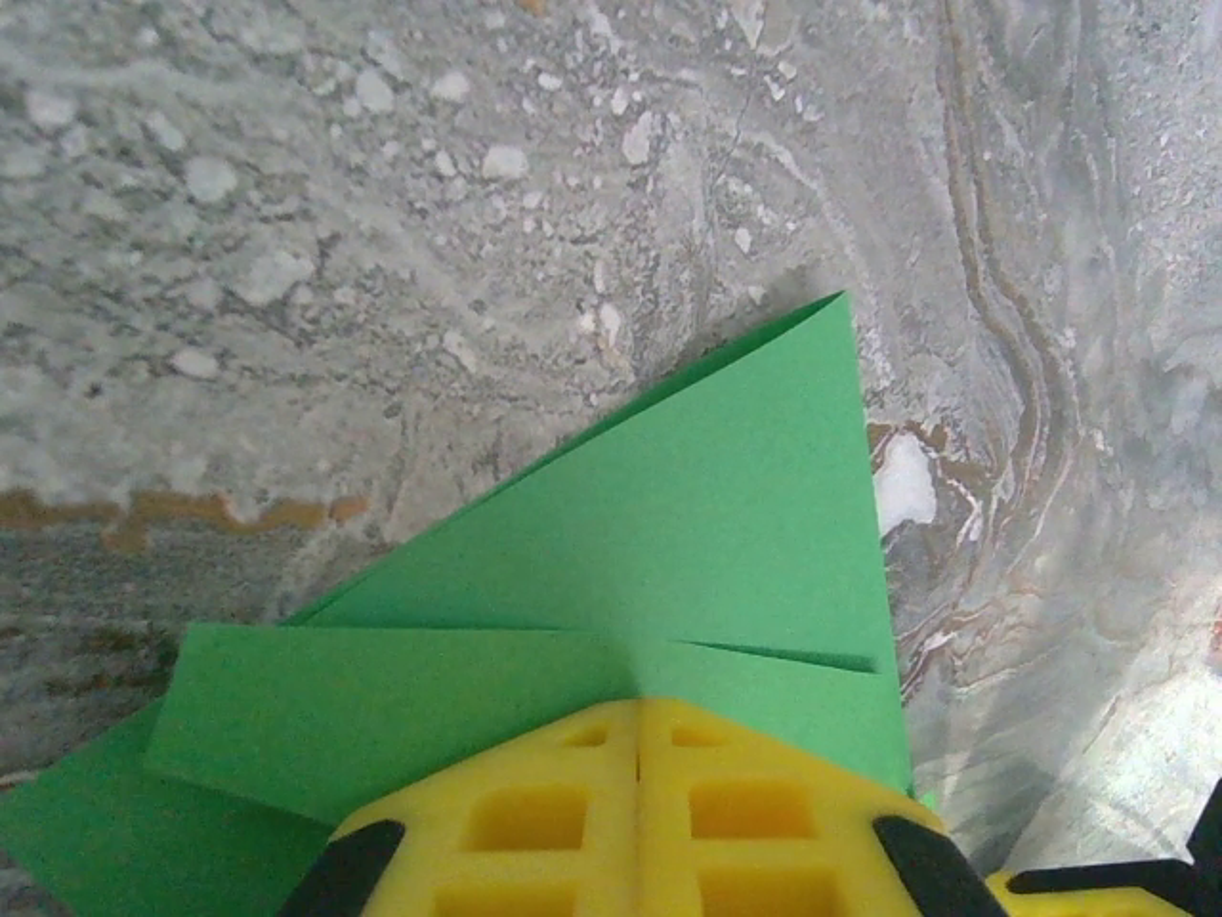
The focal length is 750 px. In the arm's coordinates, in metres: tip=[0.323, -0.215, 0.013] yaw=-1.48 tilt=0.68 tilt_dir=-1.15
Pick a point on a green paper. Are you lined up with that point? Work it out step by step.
Green paper: pixel (308, 721)
Going straight down, the gripper lands at: (624, 736)
Error right in the picture ≈ -0.037 m
Error up in the picture ≈ 0.018 m
Picture right, in the arm's axes = (cos(yaw), sin(yaw)) = (cos(-1.48), sin(-1.48)) = (0.091, -0.996)
Picture up, in the arm's axes = (-sin(yaw), cos(yaw)) = (0.996, 0.091)
Move = error right * picture right + error up * picture up = -0.037 * (0.091, -0.996) + 0.018 * (0.996, 0.091) = (0.015, 0.038) m
New position = tip + move = (0.323, -0.215) + (0.015, 0.038) = (0.338, -0.177) m
Distance to move = sqrt(0.015^2 + 0.038^2) = 0.041 m
Lined up (within 0.02 m)? 0.041 >= 0.02, so no
